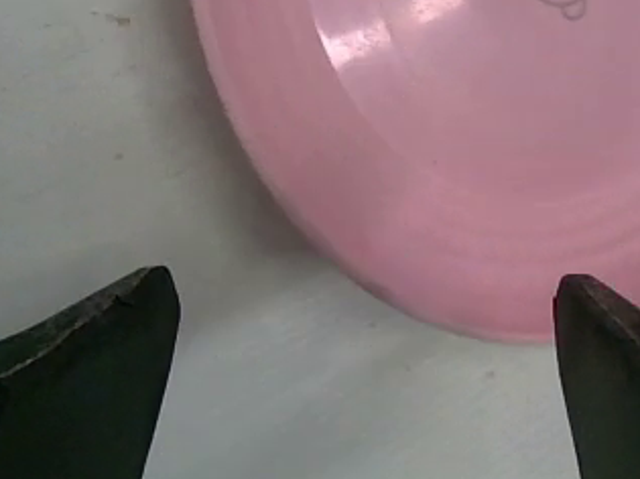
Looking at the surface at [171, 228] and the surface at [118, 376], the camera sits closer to the surface at [118, 376].
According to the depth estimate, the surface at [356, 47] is 18.2 centimetres from the camera.
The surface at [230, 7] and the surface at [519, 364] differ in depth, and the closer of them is the surface at [230, 7].
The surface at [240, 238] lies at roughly 18.8 centimetres from the camera.
